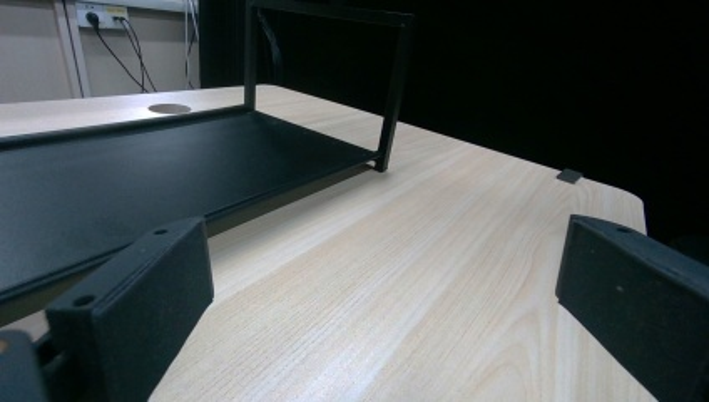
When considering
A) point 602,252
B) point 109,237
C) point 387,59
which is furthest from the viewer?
point 387,59

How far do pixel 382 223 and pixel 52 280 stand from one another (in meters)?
0.201

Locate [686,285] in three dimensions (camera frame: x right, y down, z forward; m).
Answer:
(0.057, 0.015, 0.063)

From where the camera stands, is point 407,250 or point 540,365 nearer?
point 540,365

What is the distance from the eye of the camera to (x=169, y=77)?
5.297 feet

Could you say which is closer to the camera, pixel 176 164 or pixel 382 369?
pixel 382 369

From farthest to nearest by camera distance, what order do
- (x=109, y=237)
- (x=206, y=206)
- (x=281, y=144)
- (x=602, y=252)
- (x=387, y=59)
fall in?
(x=387, y=59) → (x=281, y=144) → (x=206, y=206) → (x=109, y=237) → (x=602, y=252)

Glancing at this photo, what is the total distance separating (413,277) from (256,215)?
0.122 meters

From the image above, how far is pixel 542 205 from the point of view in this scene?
37.1 cm

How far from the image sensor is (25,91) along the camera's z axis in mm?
1237

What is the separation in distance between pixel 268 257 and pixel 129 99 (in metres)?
0.391

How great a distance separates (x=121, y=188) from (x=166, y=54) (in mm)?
1596

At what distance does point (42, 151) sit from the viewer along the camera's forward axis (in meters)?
0.287

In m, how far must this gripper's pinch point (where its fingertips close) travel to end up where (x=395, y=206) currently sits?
0.203

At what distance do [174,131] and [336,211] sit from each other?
0.660 ft

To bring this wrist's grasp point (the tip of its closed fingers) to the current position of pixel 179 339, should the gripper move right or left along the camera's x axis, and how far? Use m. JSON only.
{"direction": "left", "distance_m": 0.049}

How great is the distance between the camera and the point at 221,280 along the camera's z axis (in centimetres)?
20.1

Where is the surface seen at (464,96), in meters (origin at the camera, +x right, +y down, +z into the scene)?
(0.310, -0.298, 1.029)

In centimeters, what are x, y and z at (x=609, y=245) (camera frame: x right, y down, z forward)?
(5.5, 0.9, 7.8)

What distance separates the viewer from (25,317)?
0.534ft

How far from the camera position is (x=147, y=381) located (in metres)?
0.069

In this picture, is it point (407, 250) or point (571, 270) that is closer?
point (571, 270)

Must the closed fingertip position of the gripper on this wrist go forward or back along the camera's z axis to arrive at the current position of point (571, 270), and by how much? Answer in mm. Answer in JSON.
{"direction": "back", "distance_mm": 25}

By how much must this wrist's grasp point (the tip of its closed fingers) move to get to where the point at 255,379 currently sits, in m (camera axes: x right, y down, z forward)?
(-0.051, 0.067, 0.038)

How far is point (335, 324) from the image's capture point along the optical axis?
0.185 meters

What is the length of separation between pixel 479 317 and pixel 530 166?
34.2 centimetres

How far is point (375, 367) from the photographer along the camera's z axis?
0.166m
